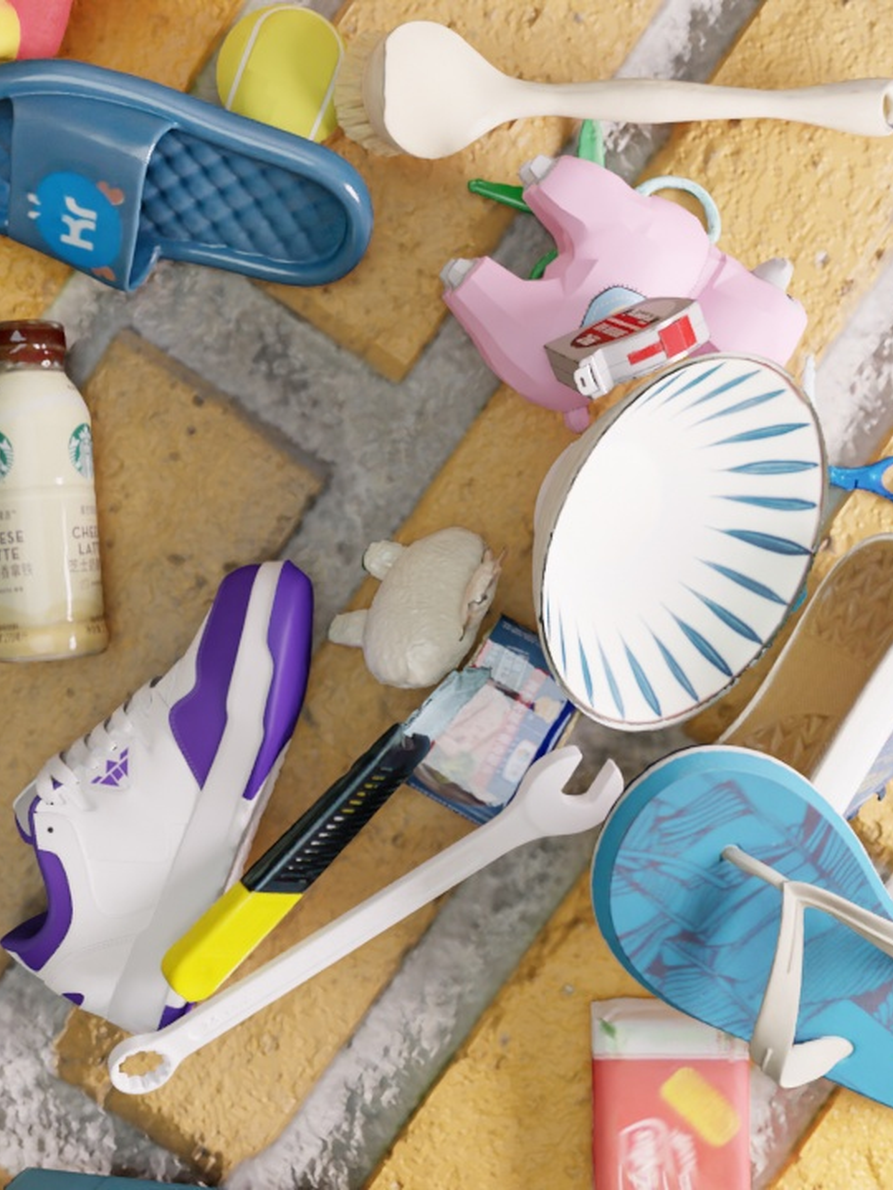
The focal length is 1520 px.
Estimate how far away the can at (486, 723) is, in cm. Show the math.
Endpoints: (536, 635), (437, 801)
Physical size ≈ 9.3 cm
Size in pixels = √((536 − 437)² + (801 − 635)²) = 193 px
Distance from the camera = focal length × physical size ÷ size in pixels = 1520 × 9.3 ÷ 193 = 73.2 cm
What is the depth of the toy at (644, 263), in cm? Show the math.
Endpoints: (523, 168), (806, 326)
Physical size ≈ 15.1 cm
Size in pixels = √((806 − 523)² + (326 − 168)²) = 324 px
Distance from the camera = focal length × physical size ÷ size in pixels = 1520 × 15.1 ÷ 324 = 70.8 cm
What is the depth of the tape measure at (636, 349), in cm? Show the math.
Endpoints: (555, 377), (701, 310)
Physical size ≈ 6.9 cm
Size in pixels = √((701 − 555)² + (377 − 310)²) = 161 px
Distance from the camera = focal length × physical size ÷ size in pixels = 1520 × 6.9 ÷ 161 = 65.1 cm
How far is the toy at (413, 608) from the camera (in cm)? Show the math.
Endpoints: (460, 527), (384, 685)
Physical size ≈ 8.3 cm
Size in pixels = √((460 − 384)² + (685 − 527)²) = 175 px
Distance from the camera = focal length × physical size ÷ size in pixels = 1520 × 8.3 ÷ 175 = 72.1 cm
